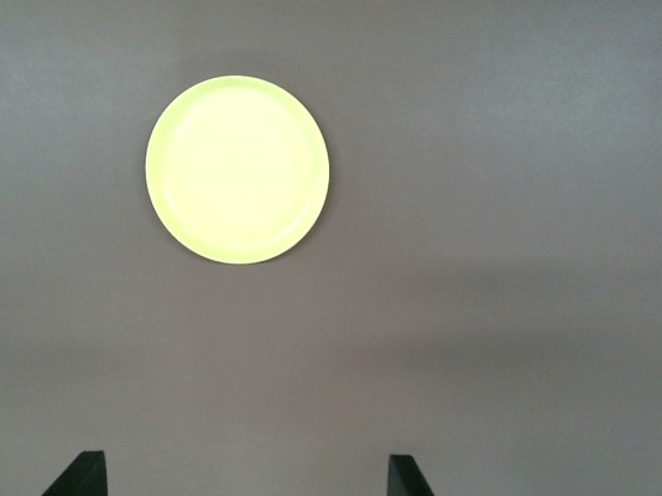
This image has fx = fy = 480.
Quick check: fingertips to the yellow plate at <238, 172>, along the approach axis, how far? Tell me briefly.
35.2 cm more.
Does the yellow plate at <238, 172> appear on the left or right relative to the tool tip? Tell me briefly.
Left, judging by the image.
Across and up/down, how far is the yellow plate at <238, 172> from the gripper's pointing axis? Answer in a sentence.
It's 3.3 cm left and 14.5 cm up in the gripper's frame.
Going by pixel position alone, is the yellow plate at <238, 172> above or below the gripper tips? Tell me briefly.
The yellow plate at <238, 172> appears above the gripper tips in the image.
